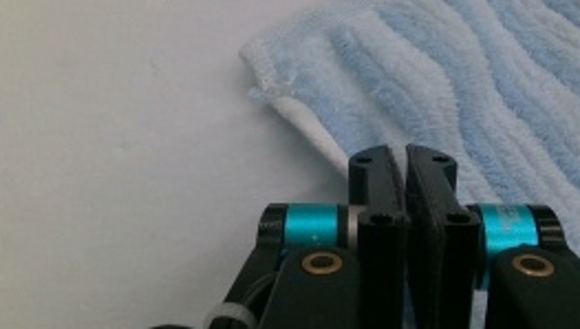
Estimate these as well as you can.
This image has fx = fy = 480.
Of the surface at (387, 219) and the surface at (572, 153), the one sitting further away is the surface at (572, 153).
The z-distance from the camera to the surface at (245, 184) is 12 cm.
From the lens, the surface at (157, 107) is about 13 cm away.
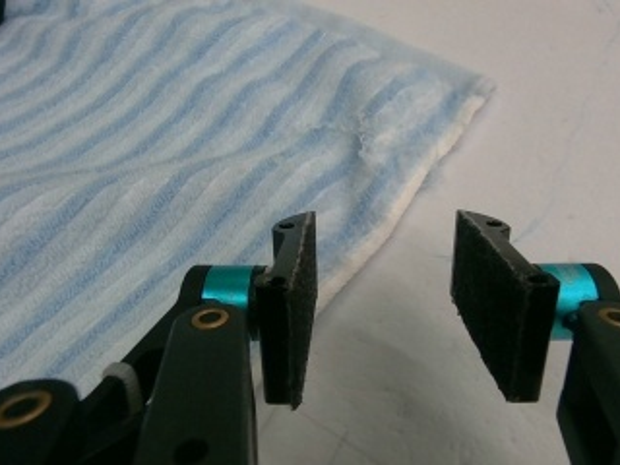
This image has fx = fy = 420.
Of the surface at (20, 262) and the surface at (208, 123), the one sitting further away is the surface at (208, 123).
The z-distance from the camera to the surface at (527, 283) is 7 cm.
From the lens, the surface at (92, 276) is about 14 cm away.
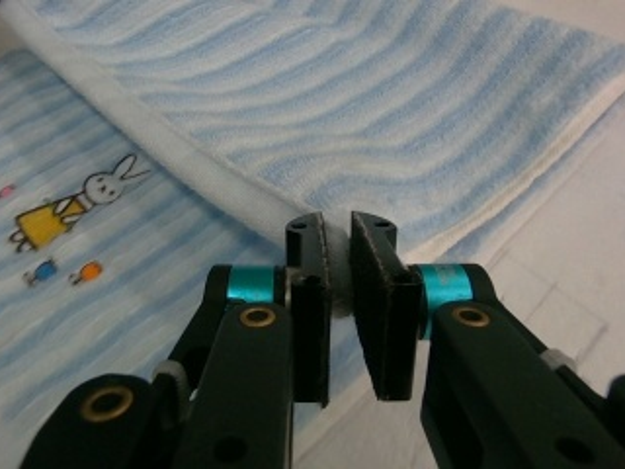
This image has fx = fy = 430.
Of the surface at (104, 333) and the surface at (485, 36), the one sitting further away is the surface at (485, 36).
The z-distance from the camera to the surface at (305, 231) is 9 cm.
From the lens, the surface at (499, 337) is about 6 cm away.
